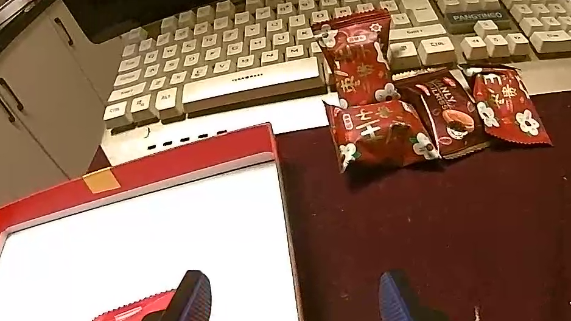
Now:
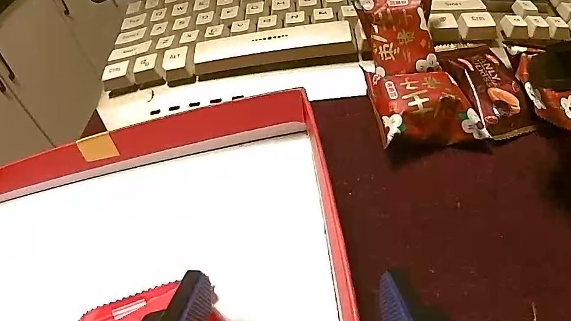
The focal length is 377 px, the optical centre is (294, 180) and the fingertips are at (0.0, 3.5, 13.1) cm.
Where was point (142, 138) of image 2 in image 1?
[138, 172]
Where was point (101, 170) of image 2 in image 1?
[105, 200]
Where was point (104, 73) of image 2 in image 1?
[105, 114]
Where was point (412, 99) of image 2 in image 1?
[365, 129]
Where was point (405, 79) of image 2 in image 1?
[360, 111]
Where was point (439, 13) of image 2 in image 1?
[400, 42]
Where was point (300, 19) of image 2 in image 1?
[274, 57]
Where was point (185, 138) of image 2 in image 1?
[175, 170]
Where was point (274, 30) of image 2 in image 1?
[251, 70]
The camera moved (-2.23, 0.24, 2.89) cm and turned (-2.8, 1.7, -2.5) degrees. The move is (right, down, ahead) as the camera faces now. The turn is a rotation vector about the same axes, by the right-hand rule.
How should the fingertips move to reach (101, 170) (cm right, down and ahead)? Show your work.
Match in image 1: (105, 200)
Lens distortion: too large to triangulate
Estimated depth: about 20.6 cm
Right of the camera: about -11.7 cm
Down from the camera: about -0.6 cm
From the fingertips = (right, down, depth) - fingertips = (-11.7, -0.6, 20.6) - (0.0, 3.5, 13.1) = (-11.7, -4.1, 7.5) cm
Between the fingers? no
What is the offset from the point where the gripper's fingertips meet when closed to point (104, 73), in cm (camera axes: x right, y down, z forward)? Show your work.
Match in image 1: (105, 114)
Lens distortion: too large to triangulate
Estimated depth: about 24.1 cm
Right of the camera: about -13.8 cm
Down from the camera: about -7.8 cm
From the fingertips = (right, down, depth) - fingertips = (-13.8, -7.8, 24.1) - (0.0, 3.5, 13.1) = (-13.8, -11.3, 11.0) cm
Between the fingers? no
